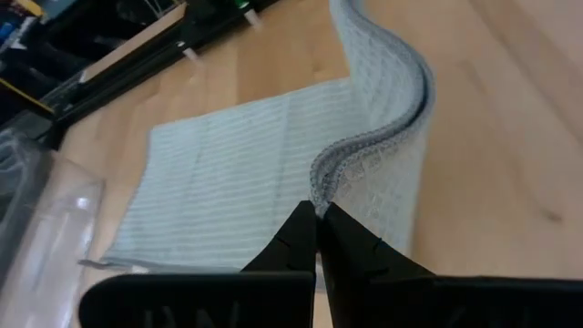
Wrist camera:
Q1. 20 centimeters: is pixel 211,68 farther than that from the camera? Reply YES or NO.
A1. YES

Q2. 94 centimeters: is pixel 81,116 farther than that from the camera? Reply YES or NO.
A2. NO

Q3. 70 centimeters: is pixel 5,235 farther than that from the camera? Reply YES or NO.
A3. NO

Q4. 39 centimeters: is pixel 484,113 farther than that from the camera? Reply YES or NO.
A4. NO

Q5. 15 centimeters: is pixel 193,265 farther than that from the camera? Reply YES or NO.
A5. YES

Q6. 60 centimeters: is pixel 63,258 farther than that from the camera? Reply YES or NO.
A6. NO

